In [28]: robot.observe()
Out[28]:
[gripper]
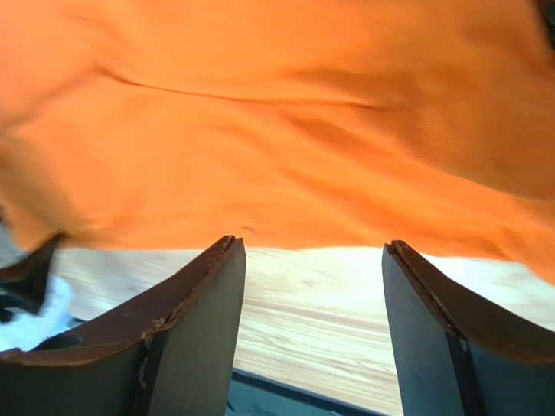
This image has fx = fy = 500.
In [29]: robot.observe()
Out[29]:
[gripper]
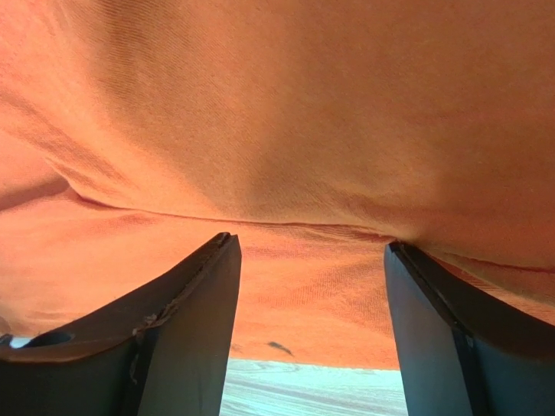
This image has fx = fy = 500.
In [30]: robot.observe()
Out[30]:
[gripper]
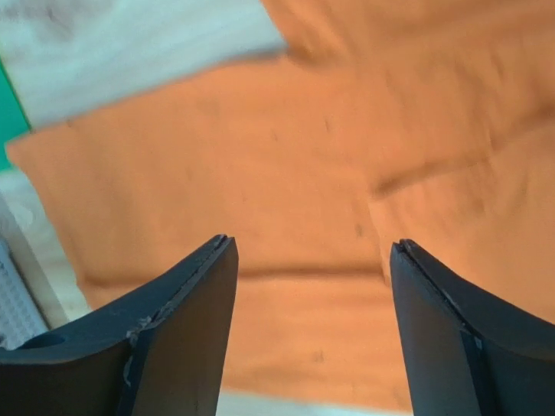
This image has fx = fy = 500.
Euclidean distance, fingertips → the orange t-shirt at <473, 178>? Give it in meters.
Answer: 0.176
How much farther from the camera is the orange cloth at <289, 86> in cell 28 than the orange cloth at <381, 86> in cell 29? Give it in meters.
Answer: 0.095
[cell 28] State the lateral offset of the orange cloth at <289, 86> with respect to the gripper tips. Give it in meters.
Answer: 0.009 left
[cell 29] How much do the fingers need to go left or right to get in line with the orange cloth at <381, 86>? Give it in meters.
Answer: 0.015 right
